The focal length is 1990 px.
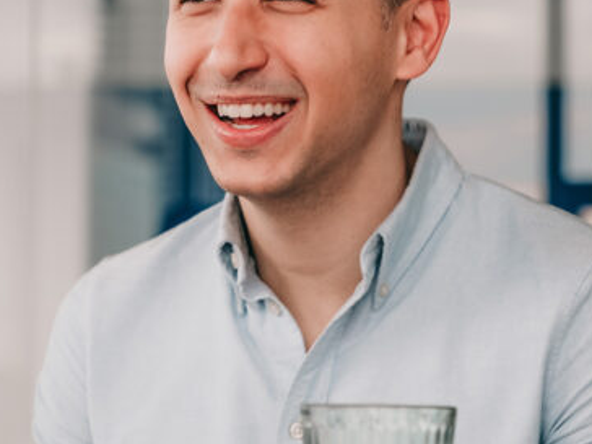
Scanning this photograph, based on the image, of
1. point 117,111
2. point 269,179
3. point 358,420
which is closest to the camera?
point 358,420

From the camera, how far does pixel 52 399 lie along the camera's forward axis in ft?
6.26

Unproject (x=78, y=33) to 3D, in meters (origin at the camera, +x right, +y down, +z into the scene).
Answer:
(-0.48, -0.41, 4.35)

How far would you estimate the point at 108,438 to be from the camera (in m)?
1.82

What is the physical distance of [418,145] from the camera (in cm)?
197

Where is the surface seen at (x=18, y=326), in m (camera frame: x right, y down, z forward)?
(-0.61, 0.23, 4.43)

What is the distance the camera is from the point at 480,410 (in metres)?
1.70

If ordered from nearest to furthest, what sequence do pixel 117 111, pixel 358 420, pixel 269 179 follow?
pixel 358 420 → pixel 269 179 → pixel 117 111

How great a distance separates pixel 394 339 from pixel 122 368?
0.87 feet

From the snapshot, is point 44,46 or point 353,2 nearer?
point 353,2

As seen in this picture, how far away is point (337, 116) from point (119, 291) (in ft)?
0.90

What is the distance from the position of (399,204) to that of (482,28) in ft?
8.07

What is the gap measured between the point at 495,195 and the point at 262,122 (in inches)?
9.2

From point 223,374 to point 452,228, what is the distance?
0.25 meters

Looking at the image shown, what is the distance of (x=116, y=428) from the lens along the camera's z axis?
1820 mm

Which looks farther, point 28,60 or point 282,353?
point 28,60

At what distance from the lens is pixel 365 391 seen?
1.76m

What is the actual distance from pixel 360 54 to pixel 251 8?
113mm

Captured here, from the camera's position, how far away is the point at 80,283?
1.95 meters

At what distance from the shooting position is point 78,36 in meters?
4.35

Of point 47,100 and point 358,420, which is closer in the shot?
point 358,420

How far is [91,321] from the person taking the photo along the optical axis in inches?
74.5

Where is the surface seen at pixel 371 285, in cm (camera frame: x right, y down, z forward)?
(7, 6, 178)
